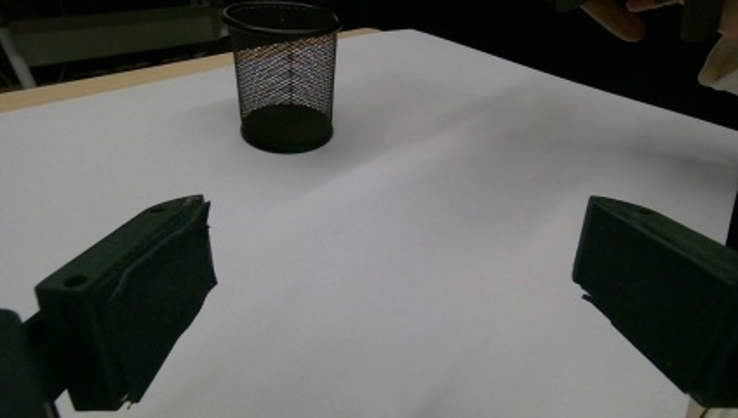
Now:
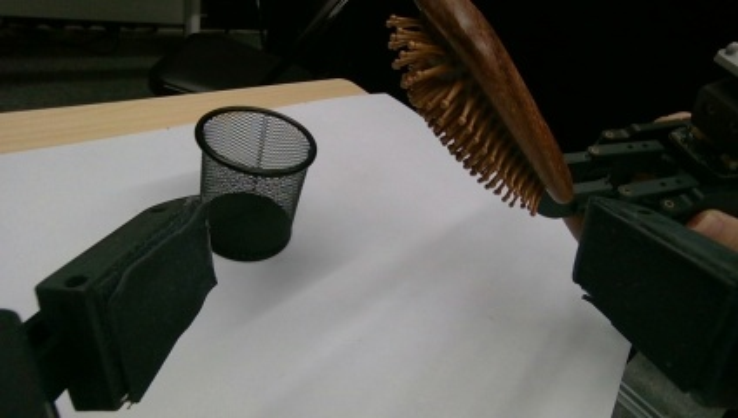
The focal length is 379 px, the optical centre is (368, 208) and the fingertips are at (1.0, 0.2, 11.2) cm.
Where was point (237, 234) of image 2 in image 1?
[277, 131]
